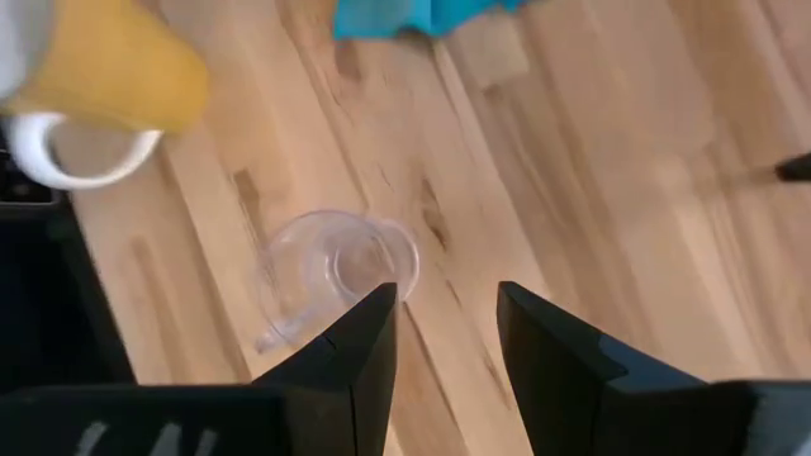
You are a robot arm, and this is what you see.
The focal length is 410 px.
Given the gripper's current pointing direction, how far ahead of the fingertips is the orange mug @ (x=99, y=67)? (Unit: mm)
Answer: about 135 millimeters
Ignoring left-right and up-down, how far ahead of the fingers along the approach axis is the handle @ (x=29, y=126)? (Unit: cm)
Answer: about 11.8 centimeters
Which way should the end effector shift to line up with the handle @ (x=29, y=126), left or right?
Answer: left
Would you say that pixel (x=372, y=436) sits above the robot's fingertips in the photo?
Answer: no
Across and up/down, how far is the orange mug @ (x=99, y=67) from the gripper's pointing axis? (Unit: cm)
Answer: left: 17.6 centimeters and up: 6.0 centimeters
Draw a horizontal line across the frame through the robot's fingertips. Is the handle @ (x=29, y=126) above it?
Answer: yes
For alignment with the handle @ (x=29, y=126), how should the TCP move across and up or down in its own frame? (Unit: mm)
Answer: left: 207 millimeters and up: 32 millimeters
